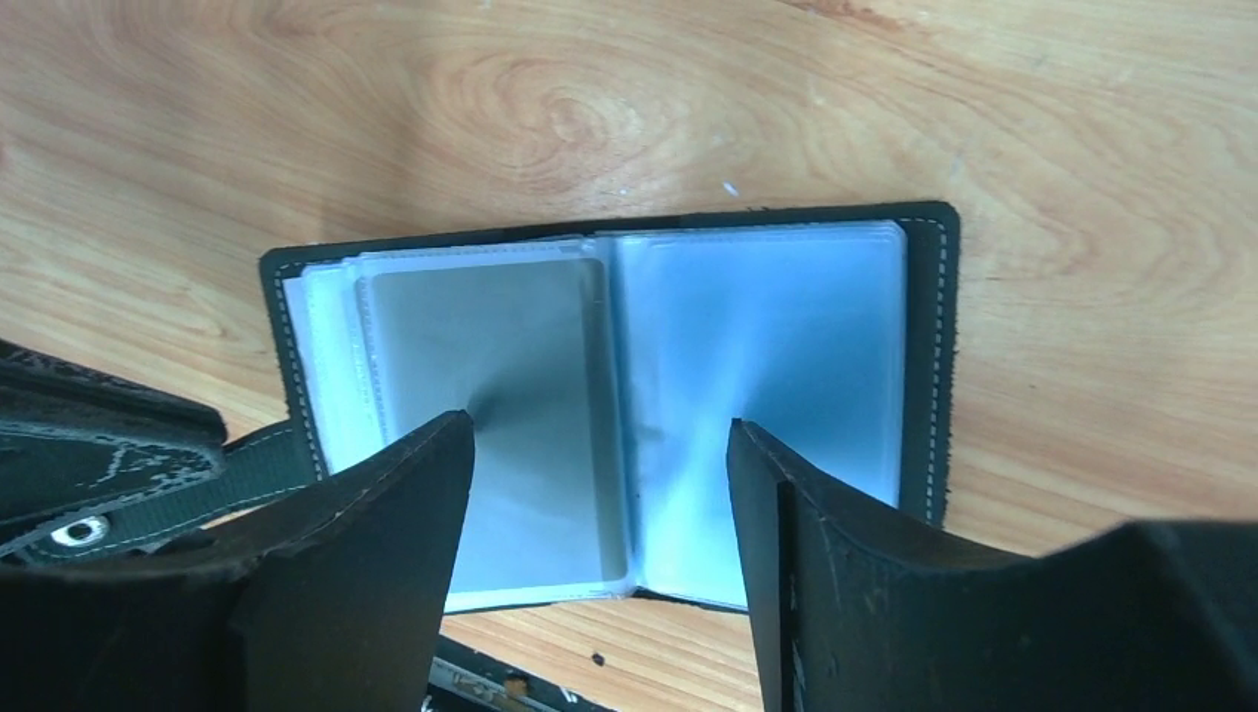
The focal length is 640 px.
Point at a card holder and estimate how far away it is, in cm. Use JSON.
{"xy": [631, 330], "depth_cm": 14.9}
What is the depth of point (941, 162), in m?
0.129
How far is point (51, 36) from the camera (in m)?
0.182
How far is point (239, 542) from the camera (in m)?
0.078
